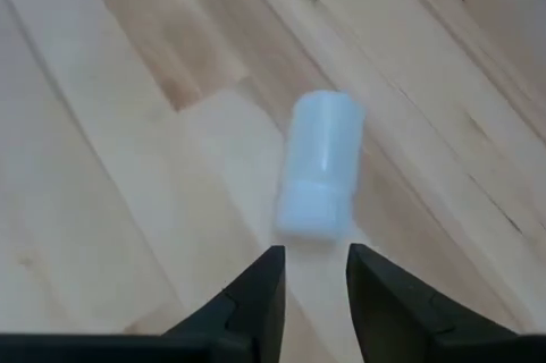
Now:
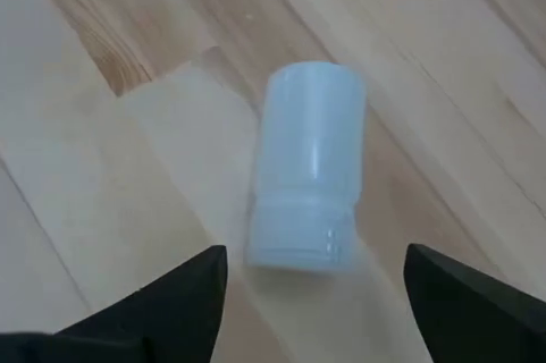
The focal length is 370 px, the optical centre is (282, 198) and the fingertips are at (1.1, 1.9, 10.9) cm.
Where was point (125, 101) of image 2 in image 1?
[182, 116]
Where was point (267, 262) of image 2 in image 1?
[290, 230]
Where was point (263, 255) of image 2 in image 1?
[287, 226]
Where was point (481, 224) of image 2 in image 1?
[448, 213]
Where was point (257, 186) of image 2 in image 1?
[284, 179]
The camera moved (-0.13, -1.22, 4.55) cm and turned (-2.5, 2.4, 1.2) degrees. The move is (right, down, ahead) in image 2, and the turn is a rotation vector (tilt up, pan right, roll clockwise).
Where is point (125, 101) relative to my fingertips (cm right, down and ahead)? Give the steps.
In image 1: (182, 116)
Lens distortion: small
Corrected for the turn = (182, 116) rotated by (2.5, -2.4, -1.2) degrees = (162, 100)
Parallax in x = 162 − 125 = 37 px
Pixels from centre = 162 − 282 = -120 px
Depth = (focal length × move right − pixels from centre × move ahead) ÷ parallax = (370 × (-0.13) − (-120) × 4.55) ÷ 37 = (-48.1 − (-546)) ÷ 37 = 497.9 ÷ 37 = 13.5 cm
Right of the camera = (x − centre x) × depth ÷ focal length = (125 − 282) × 13.5 ÷ 370 = -5.7 cm
Down from the camera = (y − centre y) × depth ÷ focal length = (101 − 198) × 13.5 ÷ 370 = -3.5 cm
Offset = (right, down, depth) − fingertips = (-5.7, -3.5, 13.5) − (1.1, 1.9, 10.9) = (-6.8, -5.4, 2.6) cm
Between the fingers? no
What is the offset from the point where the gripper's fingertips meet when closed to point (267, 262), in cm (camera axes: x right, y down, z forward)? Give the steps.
In image 1: (290, 230)
Lens distortion: small
Corrected for the turn = (290, 230) rotated by (2.5, -2.4, -1.2) degrees = (275, 214)
Parallax in y = 214 − 262 = -48 px
Pixels from centre = 214 − 198 = 16 px
Depth = (focal length × move down − pixels from centre × move ahead) ÷ parallax = (370 × (-1.22) − 16 × 4.55) ÷ (-48) = (-451.4 − 72.8) ÷ (-48) = -524.2 ÷ (-48) = 10.9 cm
Right of the camera = (x − centre x) × depth ÷ focal length = (267 − 282) × 10.9 ÷ 370 = -0.4 cm
Down from the camera = (y − centre y) × depth ÷ focal length = (262 − 198) × 10.9 ÷ 370 = 1.9 cm
Offset = (right, down, depth) − fingertips = (-0.4, 1.9, 10.9) − (1.1, 1.9, 10.9) = (-1.5, 0.0, 0.0) cm
Between the fingers? yes
